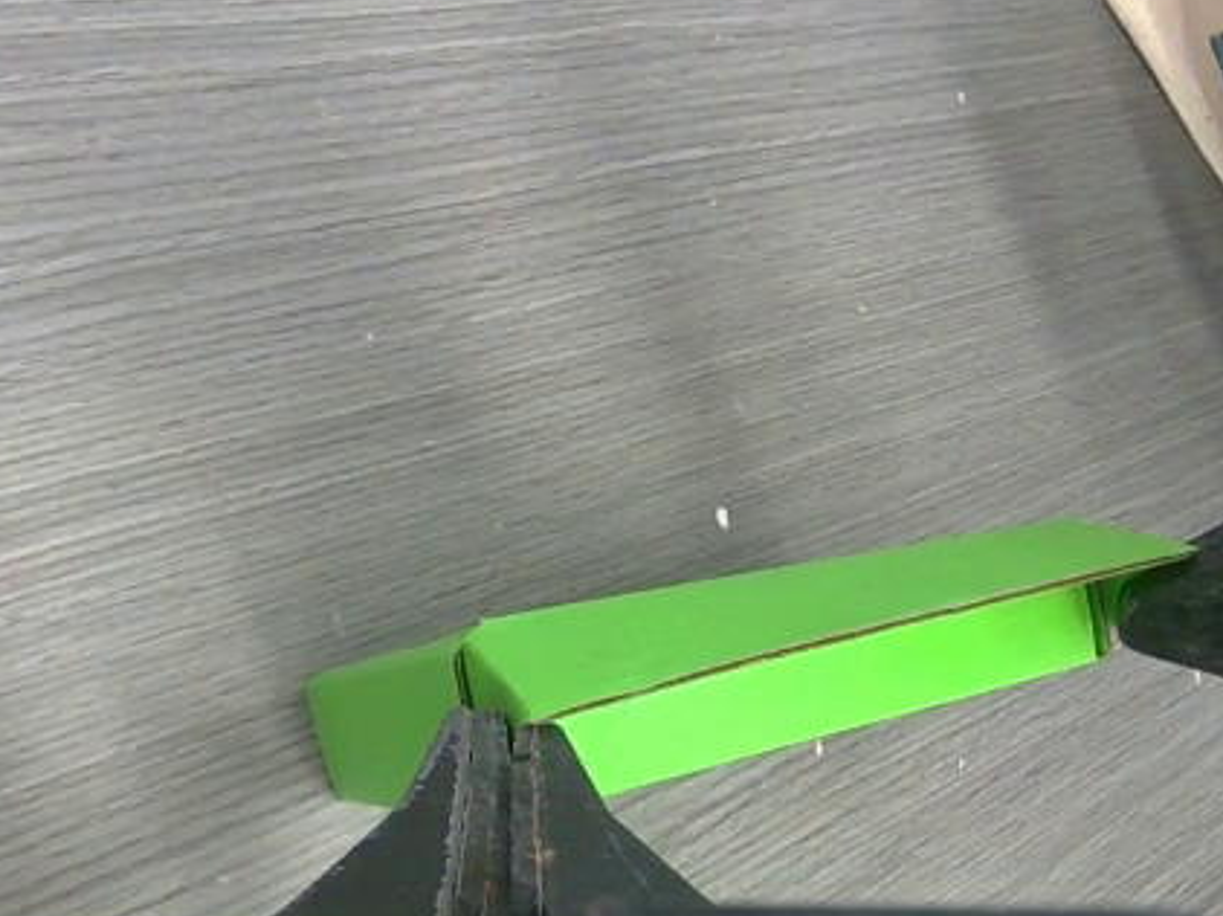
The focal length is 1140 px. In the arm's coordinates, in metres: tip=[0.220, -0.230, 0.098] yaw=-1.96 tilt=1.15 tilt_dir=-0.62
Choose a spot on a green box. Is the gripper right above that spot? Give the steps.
Green box: pixel (688, 676)
Where the gripper would land: (333, 782)
Error right in the image: about 0.020 m
Error up in the image: about 0.009 m
Image right, in the arm's axes = (cos(yaw), sin(yaw)) = (cos(-1.96), sin(-1.96)) = (-0.379, -0.925)
Image up, in the arm's axes = (-sin(yaw), cos(yaw)) = (0.925, -0.379)
Move = error right * image right + error up * image up = 0.020 * (-0.379, -0.925) + 0.009 * (0.925, -0.379) = (0.001, -0.022) m
New position = tip + move = (0.220, -0.230) + (0.001, -0.022) = (0.221, -0.252) m
Length of the move = sqrt(0.001^2 + (-0.022)^2) = 0.022 m
Lined up (within 0.02 m)? 0.022 >= 0.02, so no
